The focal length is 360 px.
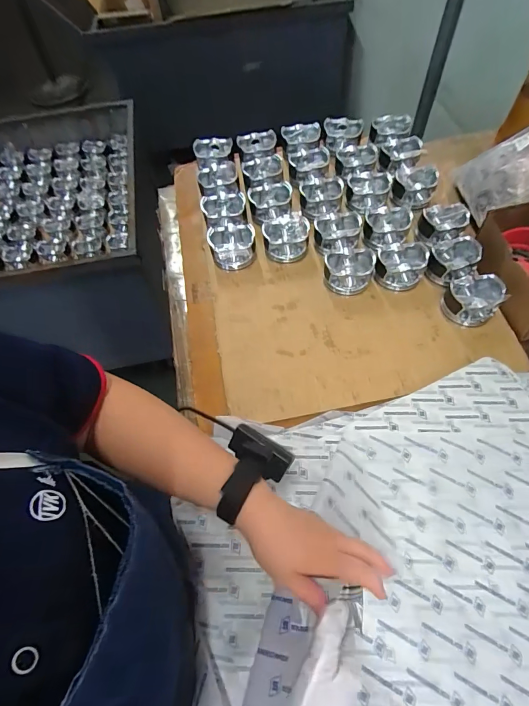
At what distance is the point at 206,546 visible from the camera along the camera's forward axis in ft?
1.334

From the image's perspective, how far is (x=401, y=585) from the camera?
1.224 ft

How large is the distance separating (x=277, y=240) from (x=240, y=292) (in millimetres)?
113

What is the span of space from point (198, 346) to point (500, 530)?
0.489 metres

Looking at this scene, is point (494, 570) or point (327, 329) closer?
point (494, 570)

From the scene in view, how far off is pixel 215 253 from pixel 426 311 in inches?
14.68

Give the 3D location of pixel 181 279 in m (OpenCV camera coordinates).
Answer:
(-0.147, -0.129, 0.666)

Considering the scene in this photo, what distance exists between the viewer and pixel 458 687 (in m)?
0.322

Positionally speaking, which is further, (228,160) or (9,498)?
(228,160)

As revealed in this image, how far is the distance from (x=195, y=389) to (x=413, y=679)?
44.0 centimetres

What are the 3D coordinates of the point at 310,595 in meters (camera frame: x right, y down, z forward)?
(0.042, 0.218, 0.298)

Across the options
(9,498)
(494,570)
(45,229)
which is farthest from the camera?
(45,229)

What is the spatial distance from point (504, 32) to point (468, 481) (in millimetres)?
1340

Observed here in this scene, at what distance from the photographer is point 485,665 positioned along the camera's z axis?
1.081 feet

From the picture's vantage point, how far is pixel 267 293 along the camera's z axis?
63.8 centimetres

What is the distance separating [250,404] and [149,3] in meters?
2.083

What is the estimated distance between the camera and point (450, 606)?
0.359 m

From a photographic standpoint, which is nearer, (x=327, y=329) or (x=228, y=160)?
(x=327, y=329)

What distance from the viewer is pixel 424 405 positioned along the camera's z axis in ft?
1.592

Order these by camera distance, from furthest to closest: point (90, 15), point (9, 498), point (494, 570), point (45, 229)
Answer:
point (90, 15) > point (45, 229) > point (494, 570) > point (9, 498)

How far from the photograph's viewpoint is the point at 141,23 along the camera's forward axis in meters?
1.611

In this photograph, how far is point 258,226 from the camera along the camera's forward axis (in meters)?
0.711

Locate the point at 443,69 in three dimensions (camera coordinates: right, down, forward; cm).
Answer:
(59.9, -93.4, 124.2)
